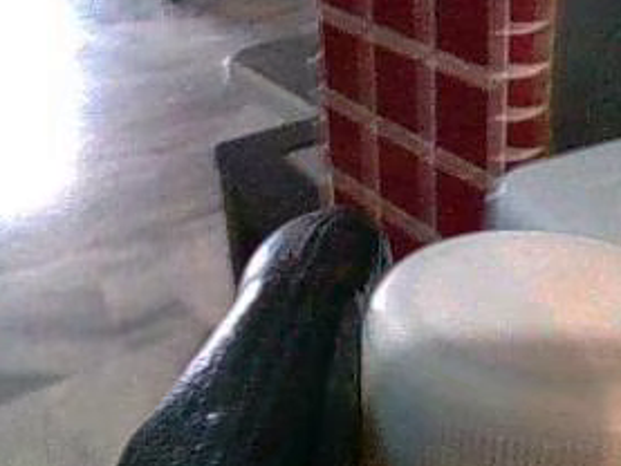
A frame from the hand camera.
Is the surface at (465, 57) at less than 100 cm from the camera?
yes
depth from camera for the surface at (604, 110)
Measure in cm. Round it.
46 cm
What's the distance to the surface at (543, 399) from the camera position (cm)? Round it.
6 cm
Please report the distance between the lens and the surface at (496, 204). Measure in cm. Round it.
35 cm
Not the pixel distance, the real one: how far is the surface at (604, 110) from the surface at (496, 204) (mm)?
145 mm
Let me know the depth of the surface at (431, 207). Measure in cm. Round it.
52 cm
